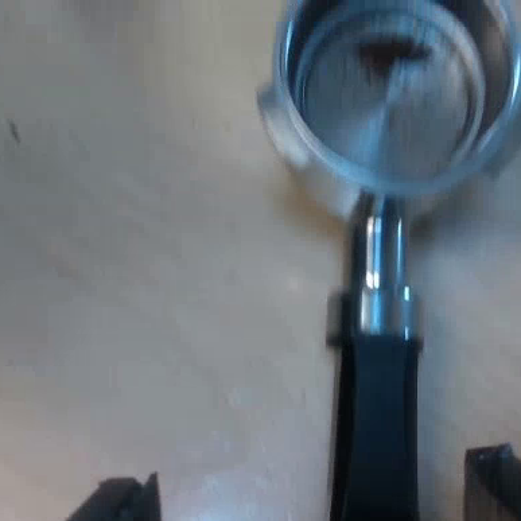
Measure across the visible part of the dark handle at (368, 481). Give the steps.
Actual size ≈ 2.1 cm
Opposite edges: (333, 481), (416, 481)
Size in pixels = 416 − 333 = 83 px
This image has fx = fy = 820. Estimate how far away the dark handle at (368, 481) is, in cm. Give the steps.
Depth = focal length × actual size / size in pixels = 820 × 2.1 / 83 = 20.7 cm
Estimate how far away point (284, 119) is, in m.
0.194
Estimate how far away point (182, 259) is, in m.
0.252
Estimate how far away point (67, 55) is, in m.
0.264
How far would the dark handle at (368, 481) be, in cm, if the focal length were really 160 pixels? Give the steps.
Depth = focal length × actual size / size in pixels = 160 × 2.1 / 83 = 4.0 cm
